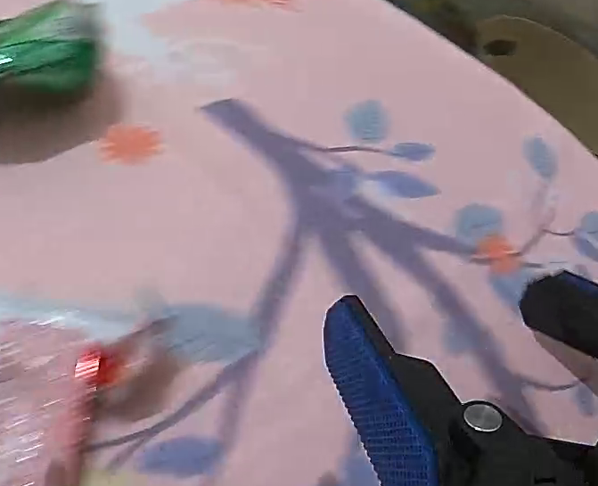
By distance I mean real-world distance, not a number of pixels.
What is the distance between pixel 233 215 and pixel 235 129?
0.206 ft

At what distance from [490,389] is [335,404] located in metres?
0.078

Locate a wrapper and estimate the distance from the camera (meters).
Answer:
(23, 419), 0.160 meters

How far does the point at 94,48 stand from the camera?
0.239 m

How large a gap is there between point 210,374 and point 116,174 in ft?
0.365

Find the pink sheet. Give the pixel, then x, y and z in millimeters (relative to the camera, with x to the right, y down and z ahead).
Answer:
(255,125), at (-24, -65, 301)

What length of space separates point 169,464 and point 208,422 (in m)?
0.021

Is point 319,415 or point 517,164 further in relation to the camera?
point 517,164

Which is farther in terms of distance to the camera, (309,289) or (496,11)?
(496,11)

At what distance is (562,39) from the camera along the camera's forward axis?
53.8 cm

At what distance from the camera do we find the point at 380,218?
0.918 ft

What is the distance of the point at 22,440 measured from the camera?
0.510 feet

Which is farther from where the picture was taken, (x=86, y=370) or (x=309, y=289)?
(x=309, y=289)

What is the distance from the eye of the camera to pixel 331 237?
0.263 m

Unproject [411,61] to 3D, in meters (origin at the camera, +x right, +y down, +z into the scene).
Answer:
(0.089, -0.131, 0.390)

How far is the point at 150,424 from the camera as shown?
0.184 metres

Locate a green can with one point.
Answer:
(1, 58)

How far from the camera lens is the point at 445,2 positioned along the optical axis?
615 mm

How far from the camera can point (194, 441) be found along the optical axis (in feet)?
0.611

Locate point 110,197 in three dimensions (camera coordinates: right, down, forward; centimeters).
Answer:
(-8.7, -2.1, 24.2)
